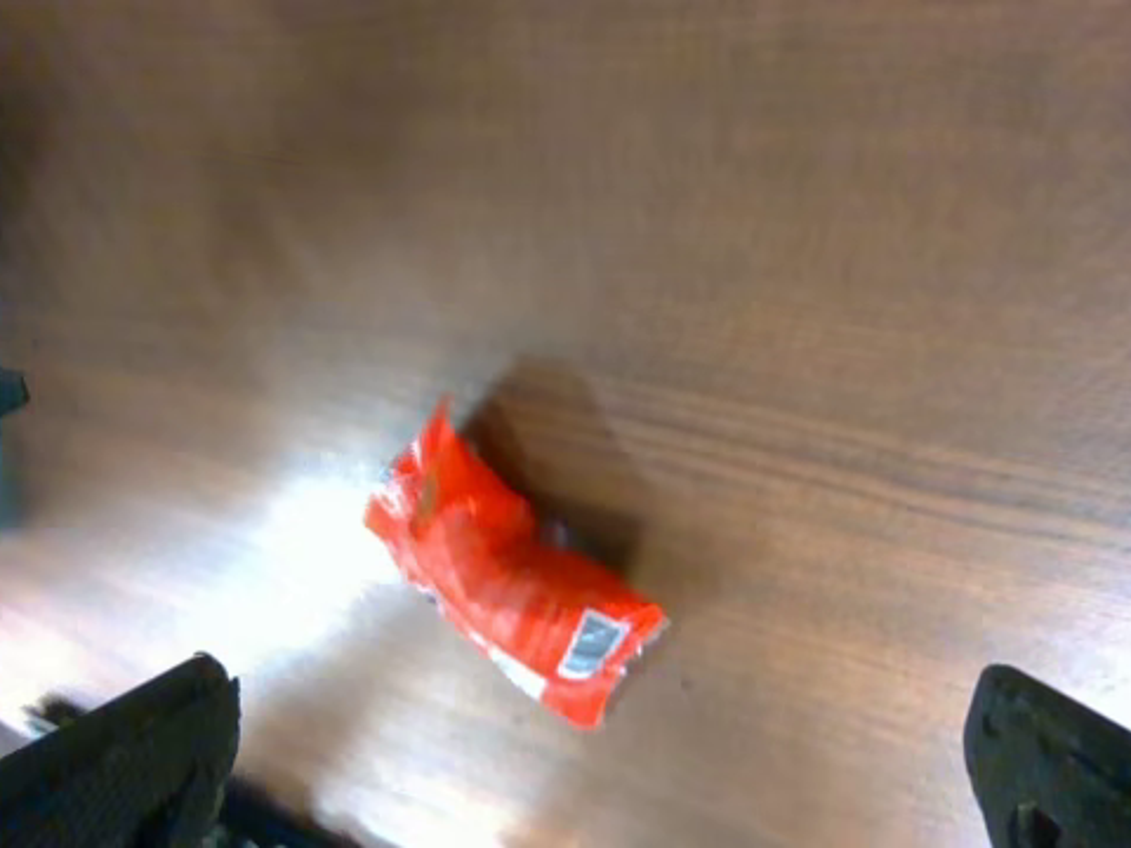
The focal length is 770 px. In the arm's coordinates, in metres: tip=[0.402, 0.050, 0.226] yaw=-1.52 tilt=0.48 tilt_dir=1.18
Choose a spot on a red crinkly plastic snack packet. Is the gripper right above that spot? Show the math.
Red crinkly plastic snack packet: pixel (550, 613)
Spot straight below the gripper: (856, 388)
Gap right in the picture ≈ -0.113 m
Gap up in the picture ≈ -0.100 m
Picture right, in the arm's axes = (cos(yaw), sin(yaw)) = (cos(-1.52), sin(-1.52)) = (0.051, -0.999)
Picture up, in the arm's axes = (-sin(yaw), cos(yaw)) = (0.999, 0.051)
Move = gap right × picture right + gap up × picture up = -0.113 × (0.051, -0.999) + (-0.100) × (0.999, 0.051) = (-0.106, 0.108) m
Goal = tip + move = (0.402, 0.050) + (-0.106, 0.108) = (0.296, 0.158) m
Length of the move = √((-0.106)² + 0.108²) = 0.151 m
Lined up (within 0.02 m)? 0.151 ≥ 0.02, so no
